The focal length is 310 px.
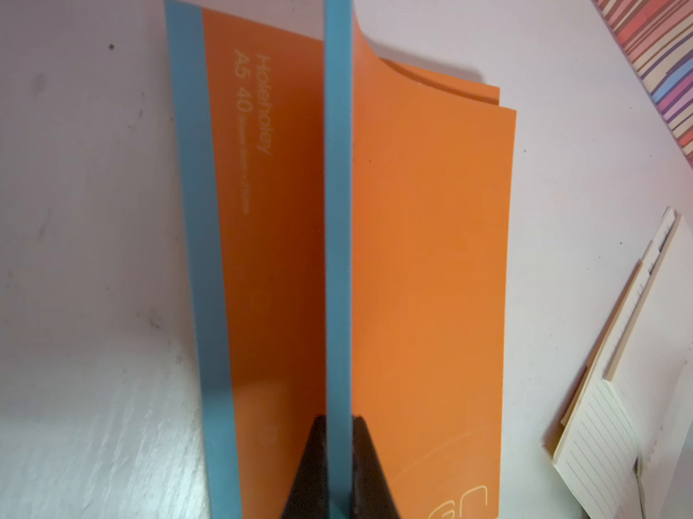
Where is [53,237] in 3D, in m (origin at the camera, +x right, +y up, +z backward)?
(-0.082, 0.006, -0.084)

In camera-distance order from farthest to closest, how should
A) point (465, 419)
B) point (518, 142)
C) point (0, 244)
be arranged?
point (518, 142) → point (465, 419) → point (0, 244)

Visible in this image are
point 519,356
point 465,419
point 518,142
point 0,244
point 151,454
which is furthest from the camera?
point 519,356

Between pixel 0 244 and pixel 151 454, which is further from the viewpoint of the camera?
pixel 151 454

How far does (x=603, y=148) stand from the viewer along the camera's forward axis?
247 millimetres

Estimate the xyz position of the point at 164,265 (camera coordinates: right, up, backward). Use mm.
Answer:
(-59, -2, -98)

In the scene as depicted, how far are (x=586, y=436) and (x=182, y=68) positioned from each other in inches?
13.95

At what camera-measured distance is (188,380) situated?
0.105 meters

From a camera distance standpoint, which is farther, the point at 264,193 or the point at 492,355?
the point at 492,355

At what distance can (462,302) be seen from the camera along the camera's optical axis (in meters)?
0.157

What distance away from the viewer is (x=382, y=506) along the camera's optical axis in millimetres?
63

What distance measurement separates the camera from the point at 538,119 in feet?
0.653

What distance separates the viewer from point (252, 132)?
3.78 inches

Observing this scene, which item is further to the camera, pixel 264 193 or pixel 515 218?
pixel 515 218

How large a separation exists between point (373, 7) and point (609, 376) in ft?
1.024

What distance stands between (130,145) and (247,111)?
36 millimetres

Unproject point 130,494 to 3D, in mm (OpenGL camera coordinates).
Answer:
(-71, -72, -99)

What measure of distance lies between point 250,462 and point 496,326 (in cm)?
13.6

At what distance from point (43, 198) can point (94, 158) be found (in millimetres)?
16

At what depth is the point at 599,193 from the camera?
249 mm

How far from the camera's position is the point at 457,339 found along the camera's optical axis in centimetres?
15.6

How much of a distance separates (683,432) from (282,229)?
602mm

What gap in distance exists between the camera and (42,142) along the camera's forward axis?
0.081m
